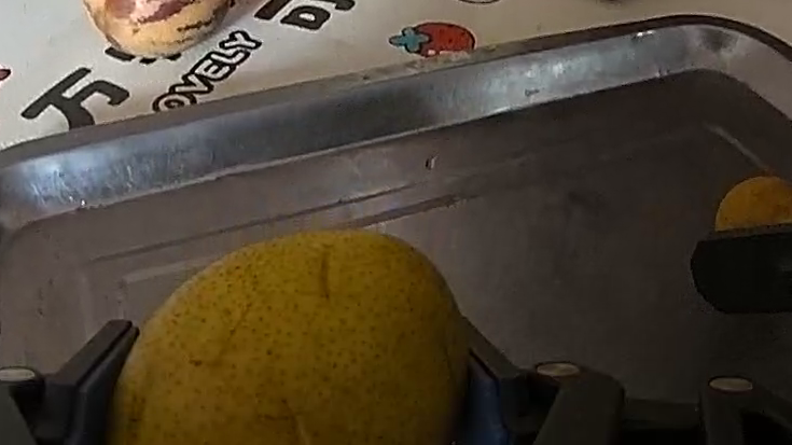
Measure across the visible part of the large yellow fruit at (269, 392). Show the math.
Actual size ≈ 5.1 cm
Edge pixels: (115, 392), (460, 392)
Size in the image = 460 − 115 = 345 px
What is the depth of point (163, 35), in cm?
27.8
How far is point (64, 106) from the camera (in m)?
0.278
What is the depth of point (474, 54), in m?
0.263
